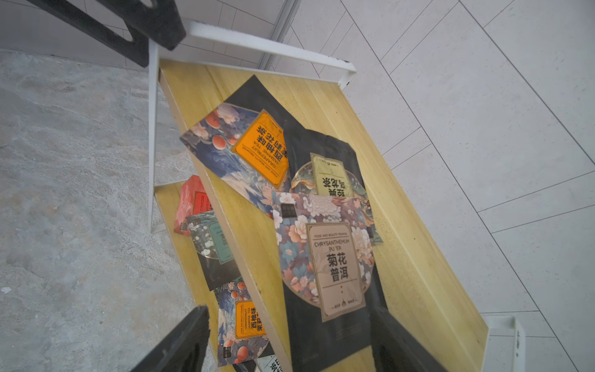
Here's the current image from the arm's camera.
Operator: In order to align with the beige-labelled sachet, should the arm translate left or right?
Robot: right
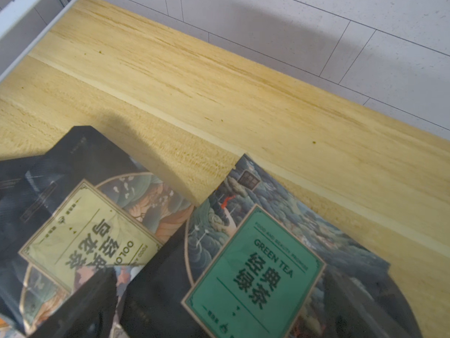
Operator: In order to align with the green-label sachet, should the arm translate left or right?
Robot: right
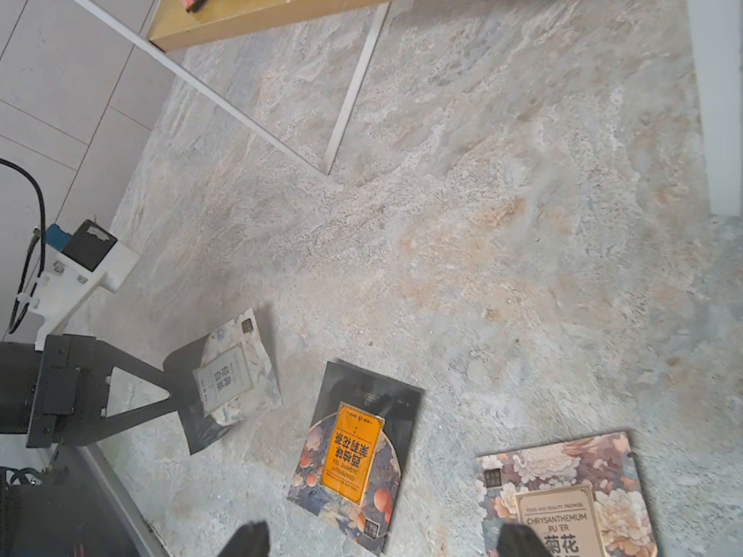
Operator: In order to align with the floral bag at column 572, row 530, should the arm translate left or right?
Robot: right
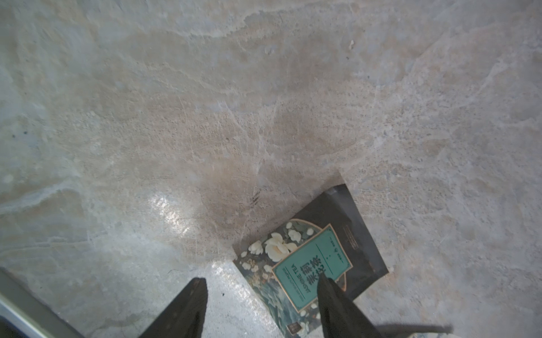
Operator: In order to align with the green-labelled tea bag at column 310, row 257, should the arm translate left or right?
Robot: right
